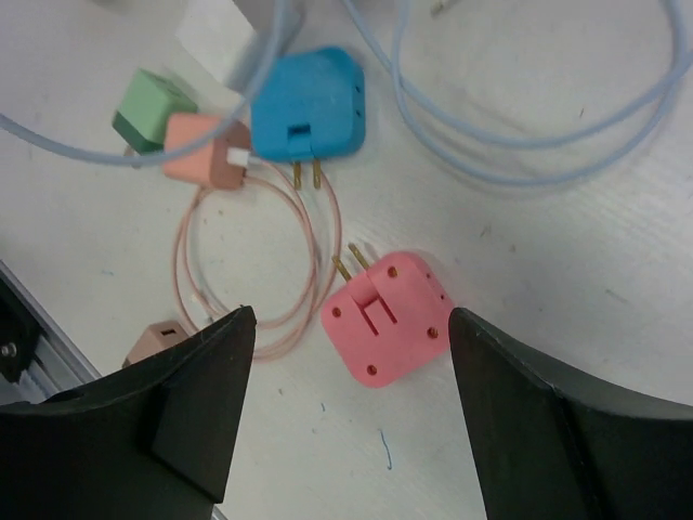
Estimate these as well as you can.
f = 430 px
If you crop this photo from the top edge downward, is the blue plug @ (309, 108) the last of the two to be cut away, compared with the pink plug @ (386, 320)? No
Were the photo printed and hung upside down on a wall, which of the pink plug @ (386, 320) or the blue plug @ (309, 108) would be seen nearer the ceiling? The pink plug
